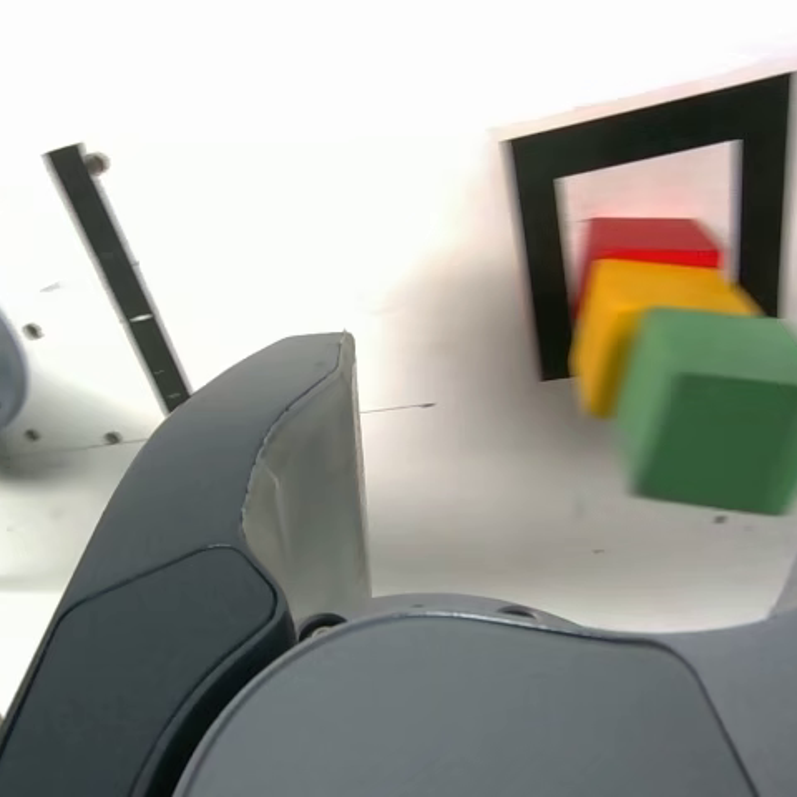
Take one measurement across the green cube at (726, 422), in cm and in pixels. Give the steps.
Real size ≈ 4.9 cm
Edge pixels: (714, 507), (743, 317)
Apparent size = √((743 - 714)² + (507 - 317)²) = 192 px
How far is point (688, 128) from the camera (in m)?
0.231
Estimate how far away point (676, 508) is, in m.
0.316
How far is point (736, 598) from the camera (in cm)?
33.9
